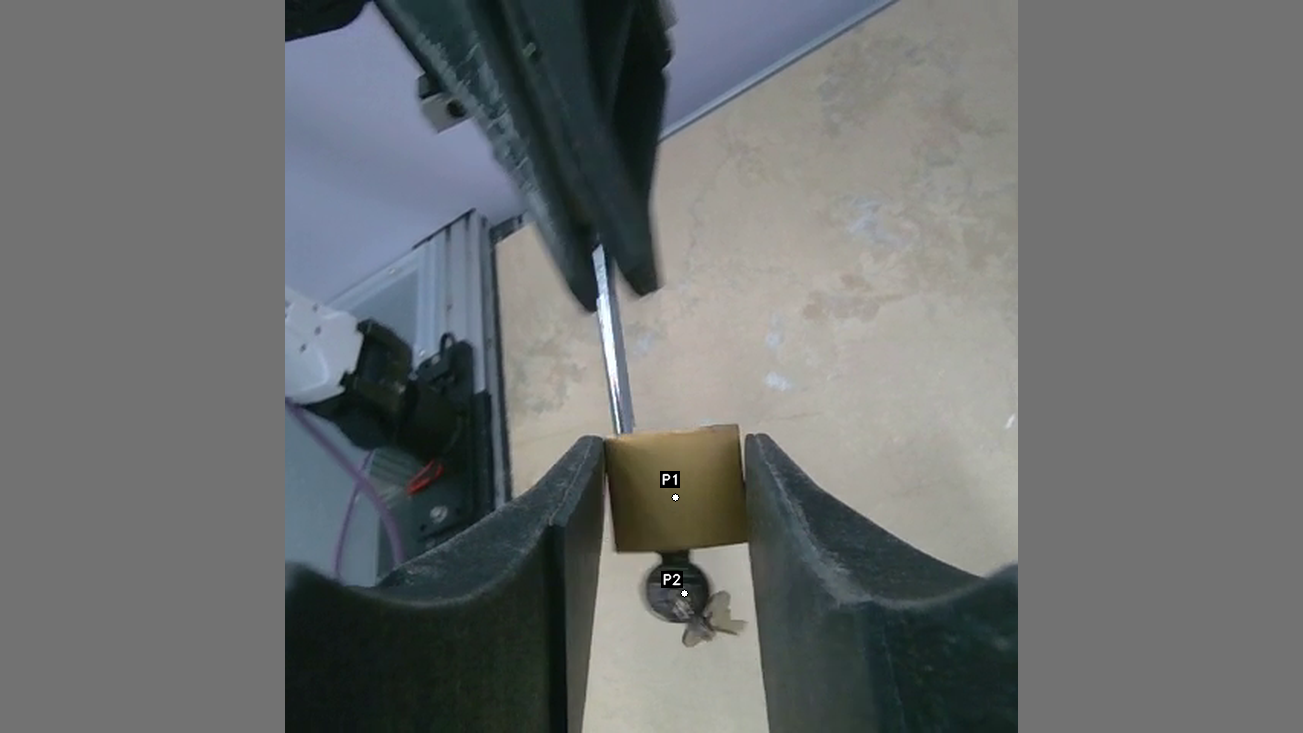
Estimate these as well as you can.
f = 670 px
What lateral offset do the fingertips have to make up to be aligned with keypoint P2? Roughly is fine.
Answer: Right by 2 millimetres.
